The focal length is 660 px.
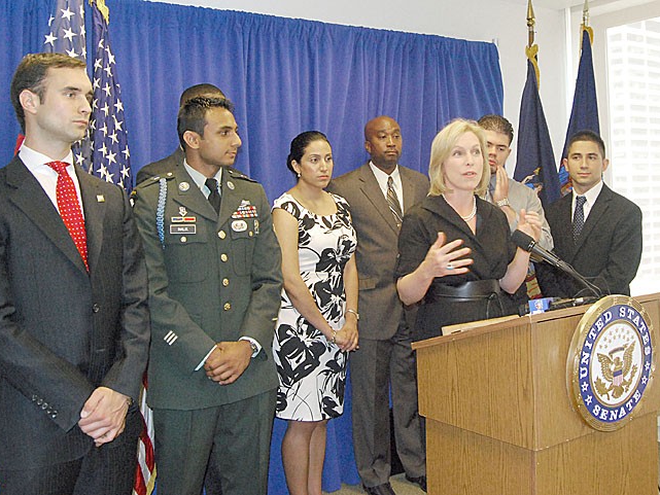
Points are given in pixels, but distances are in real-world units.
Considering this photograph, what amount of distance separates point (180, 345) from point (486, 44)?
126 inches

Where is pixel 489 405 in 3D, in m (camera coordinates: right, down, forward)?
(0.50, 0.49, 2.08)

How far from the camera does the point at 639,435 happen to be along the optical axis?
7.43 ft

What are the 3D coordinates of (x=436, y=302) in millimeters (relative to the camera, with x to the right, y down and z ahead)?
(415, 214, 2606)

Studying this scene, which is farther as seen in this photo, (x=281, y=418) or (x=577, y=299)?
(x=281, y=418)

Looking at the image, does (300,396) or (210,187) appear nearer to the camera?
(210,187)

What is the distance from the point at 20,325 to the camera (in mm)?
1862

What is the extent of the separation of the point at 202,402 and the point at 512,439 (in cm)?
106

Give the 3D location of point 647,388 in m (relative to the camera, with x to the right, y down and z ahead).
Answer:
(1.04, 0.46, 2.20)

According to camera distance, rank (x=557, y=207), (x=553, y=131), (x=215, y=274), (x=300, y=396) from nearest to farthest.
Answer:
1. (x=215, y=274)
2. (x=300, y=396)
3. (x=557, y=207)
4. (x=553, y=131)

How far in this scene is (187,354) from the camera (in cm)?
230

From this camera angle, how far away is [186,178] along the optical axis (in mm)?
2501

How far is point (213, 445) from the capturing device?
262 centimetres

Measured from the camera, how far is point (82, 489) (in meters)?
1.99

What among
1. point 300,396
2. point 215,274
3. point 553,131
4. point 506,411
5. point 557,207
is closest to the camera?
point 506,411

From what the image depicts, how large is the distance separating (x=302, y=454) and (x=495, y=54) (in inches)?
118

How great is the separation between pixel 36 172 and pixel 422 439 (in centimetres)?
257

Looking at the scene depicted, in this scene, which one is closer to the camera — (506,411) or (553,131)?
(506,411)

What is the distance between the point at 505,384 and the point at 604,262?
5.26 ft

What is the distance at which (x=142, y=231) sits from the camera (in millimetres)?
2369

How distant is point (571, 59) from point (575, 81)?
174mm

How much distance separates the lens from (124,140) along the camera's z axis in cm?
298

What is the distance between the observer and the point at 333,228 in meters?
3.13
